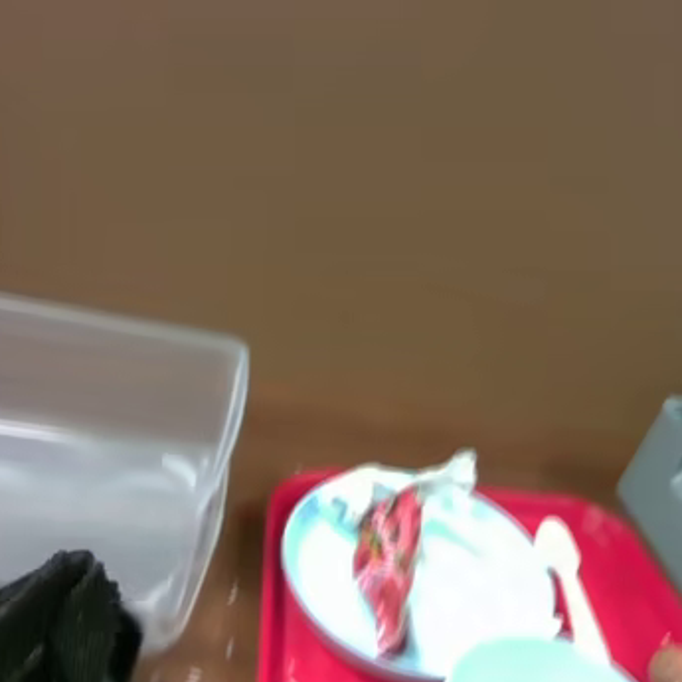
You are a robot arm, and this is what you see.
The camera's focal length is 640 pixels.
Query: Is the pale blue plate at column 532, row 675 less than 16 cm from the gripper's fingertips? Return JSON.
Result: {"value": false}
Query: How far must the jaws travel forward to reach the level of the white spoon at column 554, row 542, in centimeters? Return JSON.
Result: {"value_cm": 31.7}
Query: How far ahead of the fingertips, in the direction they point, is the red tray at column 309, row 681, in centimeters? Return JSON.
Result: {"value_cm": 16.5}
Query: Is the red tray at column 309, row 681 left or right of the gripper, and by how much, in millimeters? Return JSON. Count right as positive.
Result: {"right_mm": -61}
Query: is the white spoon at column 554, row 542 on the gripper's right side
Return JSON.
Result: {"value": true}
